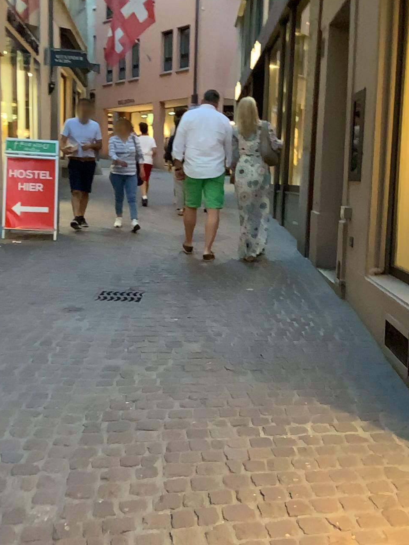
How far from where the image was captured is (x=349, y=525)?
7.50 ft

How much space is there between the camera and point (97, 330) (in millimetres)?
4463

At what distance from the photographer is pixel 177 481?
258 centimetres

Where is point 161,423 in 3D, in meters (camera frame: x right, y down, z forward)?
(-0.20, 0.68, 3.09)

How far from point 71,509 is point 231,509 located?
555 millimetres

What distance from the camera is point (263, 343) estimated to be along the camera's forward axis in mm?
4255

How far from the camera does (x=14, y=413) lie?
3.13m

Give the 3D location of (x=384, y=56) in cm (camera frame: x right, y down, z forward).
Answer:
(118, -142, 448)

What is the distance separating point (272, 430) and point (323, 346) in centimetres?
127

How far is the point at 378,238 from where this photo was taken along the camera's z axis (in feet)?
15.2

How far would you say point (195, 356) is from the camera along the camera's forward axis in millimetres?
4014

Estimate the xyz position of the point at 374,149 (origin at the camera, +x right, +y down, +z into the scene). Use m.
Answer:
(1.13, -0.82, 4.54)

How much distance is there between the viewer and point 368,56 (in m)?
4.68

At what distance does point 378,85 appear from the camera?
4532 mm
